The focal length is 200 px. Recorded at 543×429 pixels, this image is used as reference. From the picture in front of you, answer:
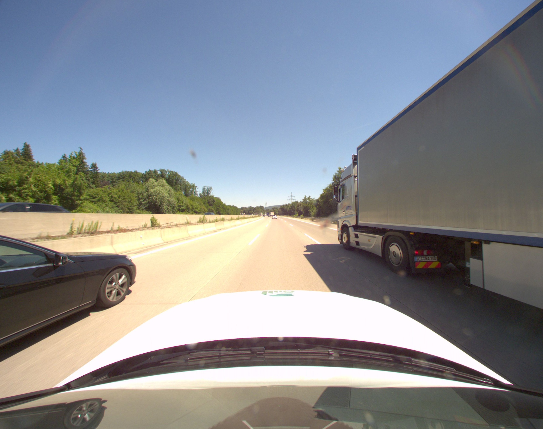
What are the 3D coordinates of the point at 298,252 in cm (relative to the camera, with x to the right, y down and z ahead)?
(93, 157, 812)

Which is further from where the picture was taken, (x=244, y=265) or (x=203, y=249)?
(x=203, y=249)

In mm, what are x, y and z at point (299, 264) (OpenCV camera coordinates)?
(736, 1570, 6306)

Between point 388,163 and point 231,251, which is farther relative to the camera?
point 231,251

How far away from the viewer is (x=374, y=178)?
5.98 m

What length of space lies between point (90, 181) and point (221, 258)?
51.2 metres

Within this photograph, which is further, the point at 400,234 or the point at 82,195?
the point at 82,195

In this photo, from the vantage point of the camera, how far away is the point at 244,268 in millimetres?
5836

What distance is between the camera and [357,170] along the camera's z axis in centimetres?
761

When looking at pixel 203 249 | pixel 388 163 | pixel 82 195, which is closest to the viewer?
pixel 388 163

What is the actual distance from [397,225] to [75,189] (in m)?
41.6

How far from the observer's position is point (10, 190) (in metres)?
23.1

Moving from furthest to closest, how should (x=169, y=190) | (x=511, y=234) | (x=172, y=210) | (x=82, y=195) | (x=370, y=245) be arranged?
(x=172, y=210), (x=169, y=190), (x=82, y=195), (x=370, y=245), (x=511, y=234)

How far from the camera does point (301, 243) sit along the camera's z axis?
10.9 m

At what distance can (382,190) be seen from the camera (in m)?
5.66

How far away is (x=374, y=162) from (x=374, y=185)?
2.36 ft

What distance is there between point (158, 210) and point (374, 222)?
56.1 metres

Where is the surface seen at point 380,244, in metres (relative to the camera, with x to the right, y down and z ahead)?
(3.07, 0.91, 5.95)

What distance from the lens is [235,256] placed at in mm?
7777

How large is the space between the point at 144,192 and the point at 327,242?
53735 mm

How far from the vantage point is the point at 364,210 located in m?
7.00

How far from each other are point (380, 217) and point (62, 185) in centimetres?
4276

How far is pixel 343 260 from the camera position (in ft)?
22.1
